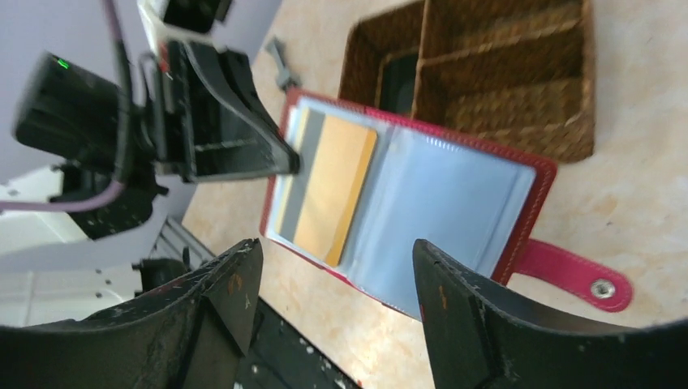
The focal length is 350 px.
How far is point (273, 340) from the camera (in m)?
0.491
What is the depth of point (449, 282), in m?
0.097
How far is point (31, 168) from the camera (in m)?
0.588
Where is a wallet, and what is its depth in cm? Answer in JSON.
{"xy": [402, 181], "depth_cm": 18.5}
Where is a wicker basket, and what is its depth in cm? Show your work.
Position in the image: (505, 70)
Opposite edges: (341, 81), (593, 81)
Apparent size = 593 - 341 = 252 px
Physical size: about 27.3 cm
Distance = focal length * physical size / apparent size = 350 * 27.3 / 252 = 37.9 cm
